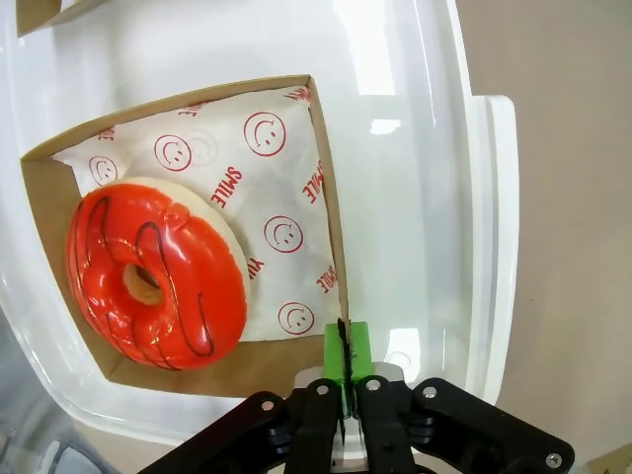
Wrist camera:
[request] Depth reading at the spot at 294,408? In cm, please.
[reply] approximately 10 cm
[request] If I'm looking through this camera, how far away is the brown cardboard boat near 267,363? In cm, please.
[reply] approximately 17 cm
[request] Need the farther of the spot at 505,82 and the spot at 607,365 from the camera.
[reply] the spot at 607,365
